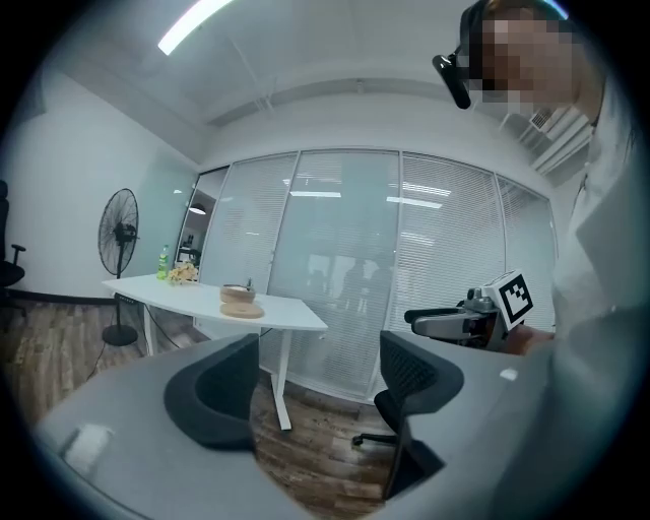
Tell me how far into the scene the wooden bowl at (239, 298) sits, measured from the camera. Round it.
78 centimetres
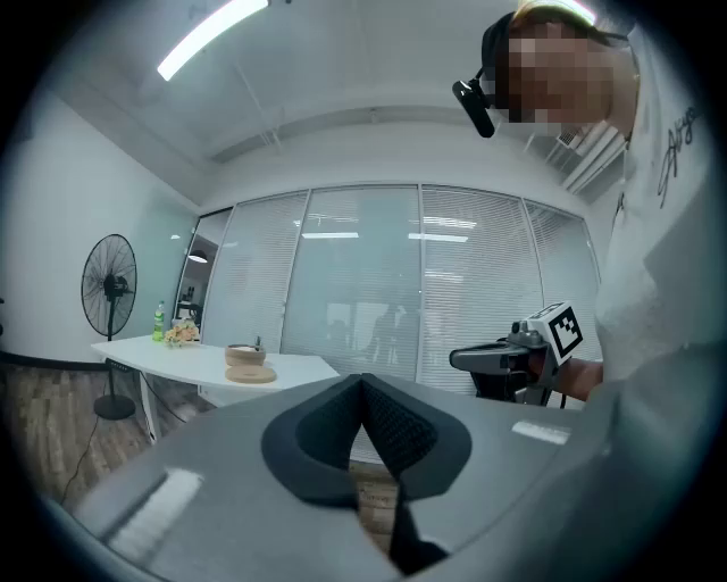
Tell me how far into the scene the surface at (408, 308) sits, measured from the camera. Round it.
122 centimetres
